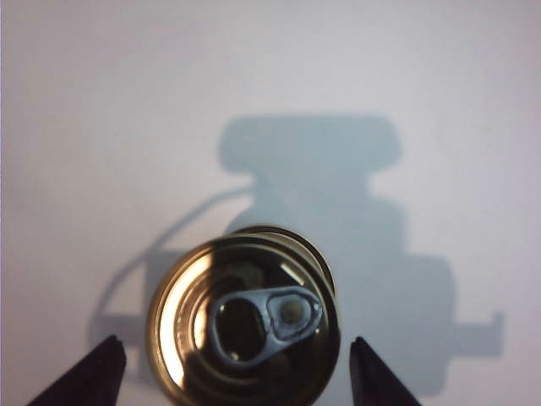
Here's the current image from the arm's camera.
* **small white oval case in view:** Nope.
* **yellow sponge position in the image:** Can't see any yellow sponge.
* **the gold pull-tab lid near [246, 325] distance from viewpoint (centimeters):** 10.8
